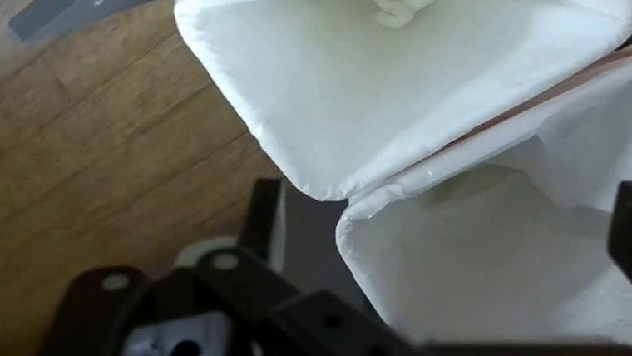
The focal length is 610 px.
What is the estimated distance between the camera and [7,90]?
1.48 m

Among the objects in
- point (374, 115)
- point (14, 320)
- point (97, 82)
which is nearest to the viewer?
point (374, 115)

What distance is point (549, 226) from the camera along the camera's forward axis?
0.80 metres

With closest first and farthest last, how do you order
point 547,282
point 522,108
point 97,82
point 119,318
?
point 119,318 < point 522,108 < point 547,282 < point 97,82

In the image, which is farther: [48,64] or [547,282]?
[48,64]

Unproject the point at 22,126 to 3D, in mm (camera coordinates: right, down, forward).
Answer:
(-723, -128, 1518)

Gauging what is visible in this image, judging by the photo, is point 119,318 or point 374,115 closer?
point 119,318

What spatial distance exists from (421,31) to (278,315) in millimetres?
808

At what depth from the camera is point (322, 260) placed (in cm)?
90.1

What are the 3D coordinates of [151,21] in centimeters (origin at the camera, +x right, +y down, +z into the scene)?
(-36.1, -34.6, 133.3)

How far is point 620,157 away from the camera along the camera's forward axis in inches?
24.07

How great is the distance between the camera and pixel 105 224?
159.7 centimetres

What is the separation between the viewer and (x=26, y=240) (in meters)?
1.68

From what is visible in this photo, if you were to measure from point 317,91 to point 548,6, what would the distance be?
26.8cm

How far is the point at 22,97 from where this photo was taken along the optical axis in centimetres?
148.0

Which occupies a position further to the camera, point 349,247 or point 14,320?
point 14,320

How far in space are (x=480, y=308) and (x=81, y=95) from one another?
1093 millimetres

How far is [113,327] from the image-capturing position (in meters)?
0.10

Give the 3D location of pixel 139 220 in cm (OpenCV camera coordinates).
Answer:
(-44.7, 10.7, 156.7)

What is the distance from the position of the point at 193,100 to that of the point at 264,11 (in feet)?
2.31

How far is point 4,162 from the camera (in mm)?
1577

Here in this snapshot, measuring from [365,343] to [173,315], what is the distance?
0.04m

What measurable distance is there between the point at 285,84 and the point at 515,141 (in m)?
0.25
